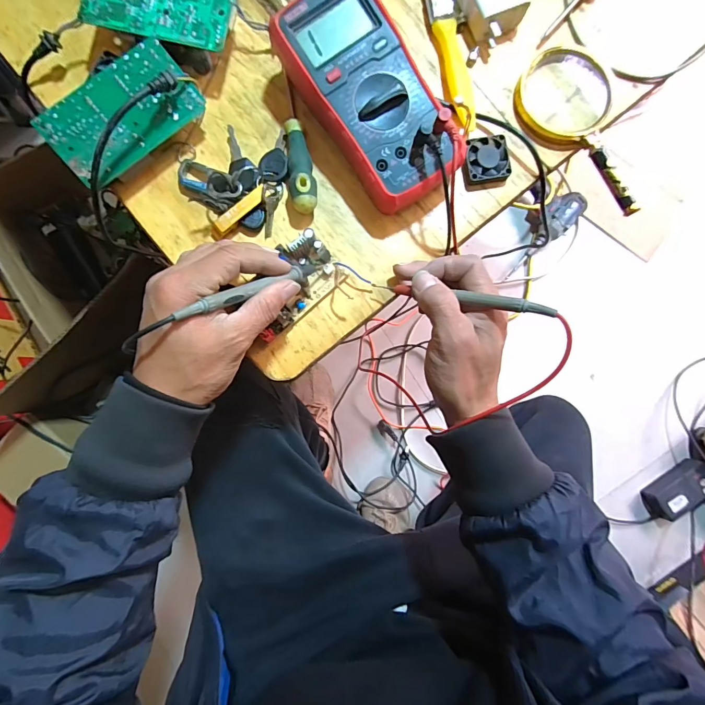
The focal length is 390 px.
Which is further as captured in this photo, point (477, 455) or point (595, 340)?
point (595, 340)

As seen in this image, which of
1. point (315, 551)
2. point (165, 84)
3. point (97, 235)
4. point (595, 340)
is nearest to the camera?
point (165, 84)

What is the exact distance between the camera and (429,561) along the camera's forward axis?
0.445 m

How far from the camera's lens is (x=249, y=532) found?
1.260 ft

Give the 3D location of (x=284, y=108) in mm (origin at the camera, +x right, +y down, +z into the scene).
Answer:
(-63, -228, 362)

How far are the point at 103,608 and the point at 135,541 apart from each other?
47mm

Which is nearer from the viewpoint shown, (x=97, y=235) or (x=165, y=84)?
(x=165, y=84)

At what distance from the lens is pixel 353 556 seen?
1.369 ft

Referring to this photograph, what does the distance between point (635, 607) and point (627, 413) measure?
0.831 meters

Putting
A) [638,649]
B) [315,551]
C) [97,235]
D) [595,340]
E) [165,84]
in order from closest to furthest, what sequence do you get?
[638,649]
[165,84]
[315,551]
[97,235]
[595,340]

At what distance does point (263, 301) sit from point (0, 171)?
805 millimetres

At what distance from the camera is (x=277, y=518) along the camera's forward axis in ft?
1.294

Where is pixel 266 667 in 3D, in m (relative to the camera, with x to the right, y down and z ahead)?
(-0.088, 0.322, 0.395)

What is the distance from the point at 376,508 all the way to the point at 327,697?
526mm

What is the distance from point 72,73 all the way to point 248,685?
61.9cm

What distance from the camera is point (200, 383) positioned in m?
0.264

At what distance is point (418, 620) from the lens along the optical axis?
38.4 cm

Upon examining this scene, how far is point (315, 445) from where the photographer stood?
0.675 meters

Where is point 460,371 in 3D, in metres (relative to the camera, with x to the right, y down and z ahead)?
(0.081, 0.014, 0.287)

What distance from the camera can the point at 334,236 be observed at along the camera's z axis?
1.176ft

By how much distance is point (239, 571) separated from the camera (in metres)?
0.383

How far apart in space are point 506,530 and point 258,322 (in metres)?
0.235
